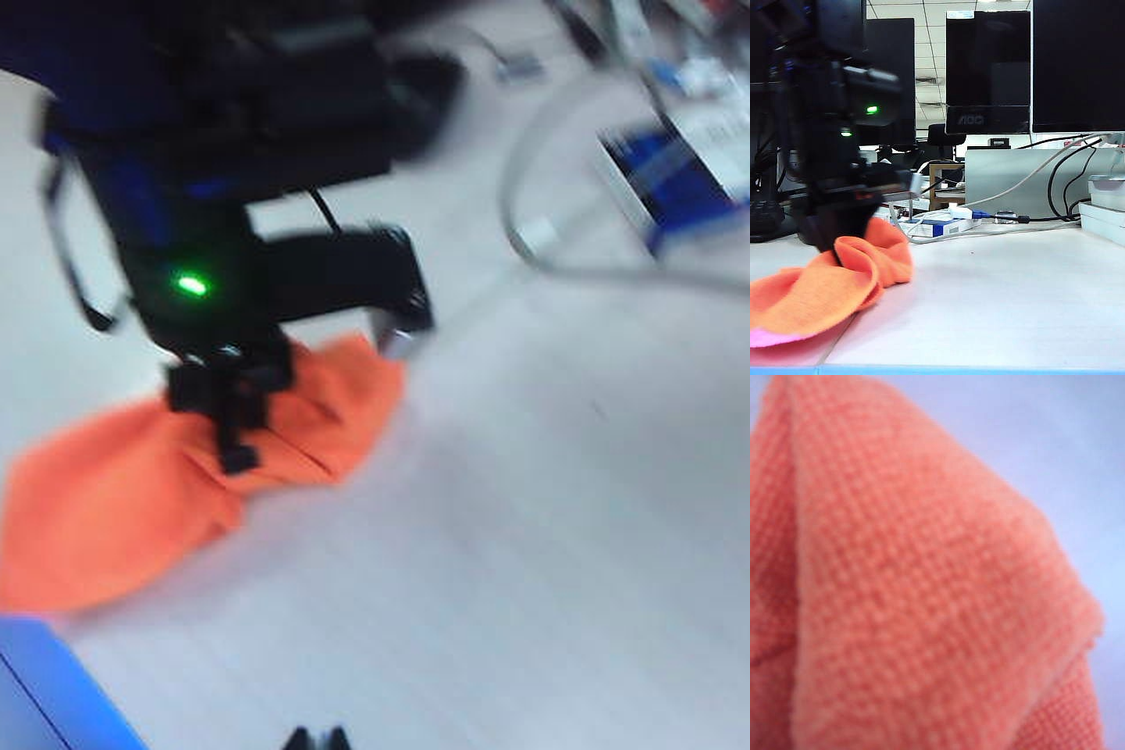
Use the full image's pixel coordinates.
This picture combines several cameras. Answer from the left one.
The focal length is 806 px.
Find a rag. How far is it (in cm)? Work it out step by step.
Position in the image: (169, 489)
Edge pixels: (155, 394), (218, 540)
Span in pixels = √((218 - 155)² + (540 - 394)²) = 159 px
Actual span ≈ 8.7 cm
Distance = focal length × actual span / span in pixels = 806 × 8.7 / 159 = 44.1 cm
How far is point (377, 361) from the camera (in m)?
0.447
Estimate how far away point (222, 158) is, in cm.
26.8
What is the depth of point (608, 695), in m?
0.387
